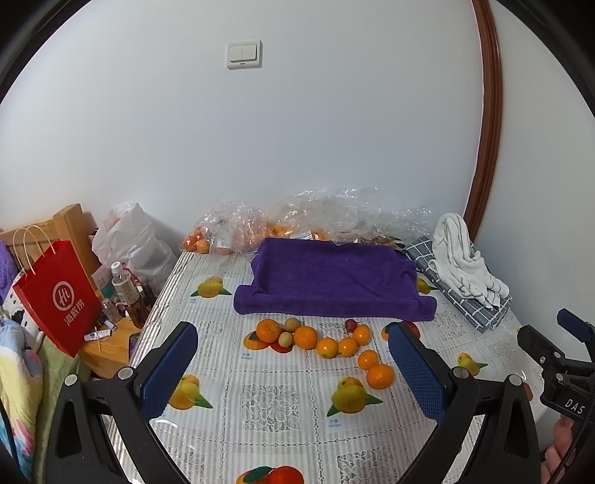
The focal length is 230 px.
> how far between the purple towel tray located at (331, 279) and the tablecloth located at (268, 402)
Somewhere around 0.30 metres.
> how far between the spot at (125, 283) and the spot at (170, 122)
Somewhere around 0.45 metres.
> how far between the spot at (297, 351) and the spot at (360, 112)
Somewhere around 0.59 metres.
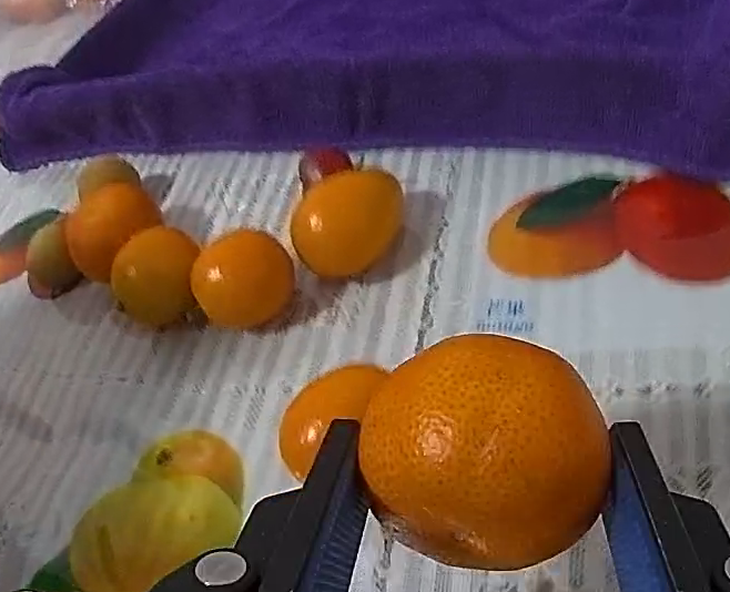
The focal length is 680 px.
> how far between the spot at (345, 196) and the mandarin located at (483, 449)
Somewhere around 0.13 metres.
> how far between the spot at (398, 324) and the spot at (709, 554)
Somewhere around 0.14 metres.
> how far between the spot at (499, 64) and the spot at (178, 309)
Somewhere around 0.14 metres.
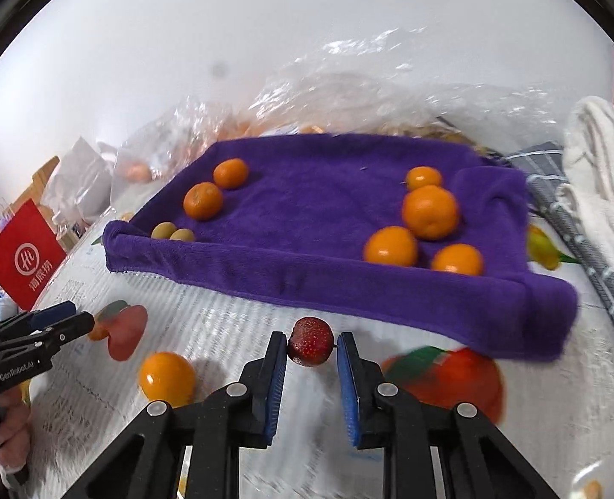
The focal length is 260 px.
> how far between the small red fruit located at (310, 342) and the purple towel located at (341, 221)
Somewhere around 0.13 metres.
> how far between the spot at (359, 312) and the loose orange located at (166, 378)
Somewhere around 0.12 metres.
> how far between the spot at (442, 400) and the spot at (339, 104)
Somewhere around 0.34 metres.
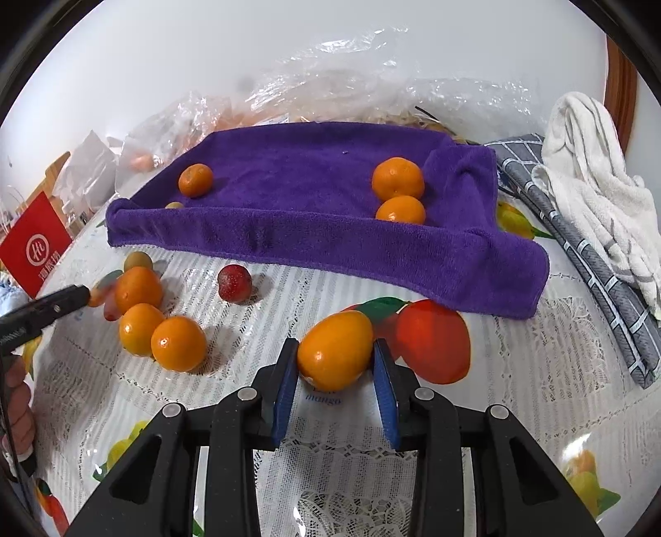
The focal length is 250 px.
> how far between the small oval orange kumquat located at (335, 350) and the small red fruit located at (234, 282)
Somewhere around 0.08 metres.
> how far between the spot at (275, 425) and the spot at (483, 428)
Somewhere around 0.07 metres.
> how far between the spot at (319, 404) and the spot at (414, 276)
Somewhere around 0.09 metres.
